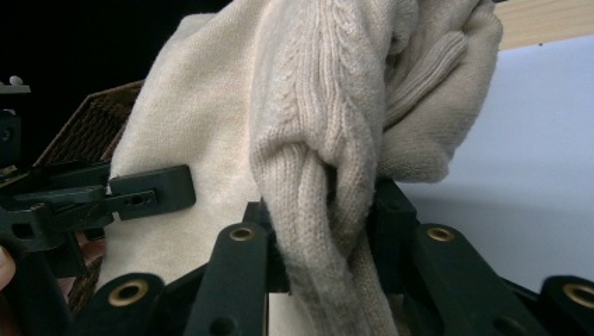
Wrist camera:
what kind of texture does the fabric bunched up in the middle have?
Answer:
it has a soft knit texture with ribbed lines running along it.
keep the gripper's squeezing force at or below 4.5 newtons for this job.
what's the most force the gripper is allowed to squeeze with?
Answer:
the gripper can squeeze with up to 4.5 newtons.
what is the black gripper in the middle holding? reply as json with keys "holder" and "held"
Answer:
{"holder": "black gripper", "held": "cream knitted garment"}
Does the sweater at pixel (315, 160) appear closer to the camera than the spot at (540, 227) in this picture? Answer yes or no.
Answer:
Yes
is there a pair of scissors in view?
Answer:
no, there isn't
